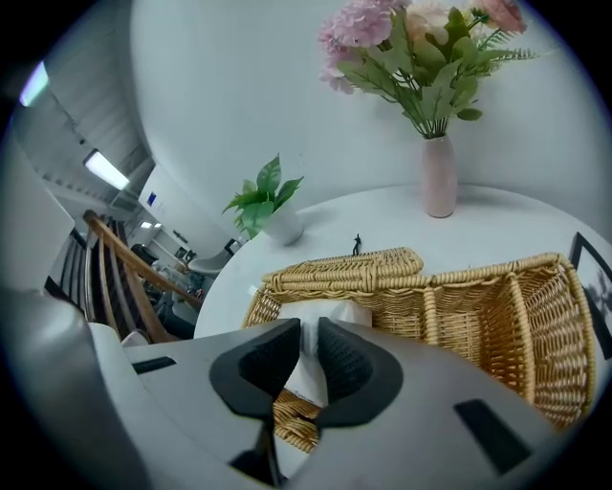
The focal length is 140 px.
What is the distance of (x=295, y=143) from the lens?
0.345 meters

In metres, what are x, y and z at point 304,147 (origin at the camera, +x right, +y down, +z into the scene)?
(-0.012, -0.266, 0.345)

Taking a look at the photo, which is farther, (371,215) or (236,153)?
(236,153)

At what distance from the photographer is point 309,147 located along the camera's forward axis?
0.339 m

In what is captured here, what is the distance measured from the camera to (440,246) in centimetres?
16.8

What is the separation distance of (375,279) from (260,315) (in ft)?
0.470

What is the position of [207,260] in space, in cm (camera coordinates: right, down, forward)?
(-80.2, 11.4, 99.8)

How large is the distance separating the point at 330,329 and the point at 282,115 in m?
0.445

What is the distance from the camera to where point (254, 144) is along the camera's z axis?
16.35 inches

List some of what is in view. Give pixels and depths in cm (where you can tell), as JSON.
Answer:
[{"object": "white tissue pack", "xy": [320, 313], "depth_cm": 11.7}, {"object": "vase", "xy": [439, 172]}, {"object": "wicker basket", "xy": [496, 315]}, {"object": "green potted plant", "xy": [264, 207], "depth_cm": 25.3}]

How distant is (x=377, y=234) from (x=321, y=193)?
26.5 cm

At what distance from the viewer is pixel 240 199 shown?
28.7 cm

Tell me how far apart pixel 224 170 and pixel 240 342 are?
0.824m

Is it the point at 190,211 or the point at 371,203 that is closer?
the point at 371,203

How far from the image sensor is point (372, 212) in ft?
0.945

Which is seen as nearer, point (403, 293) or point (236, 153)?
point (403, 293)

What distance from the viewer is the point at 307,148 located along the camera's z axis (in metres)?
0.344

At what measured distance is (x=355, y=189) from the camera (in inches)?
14.54
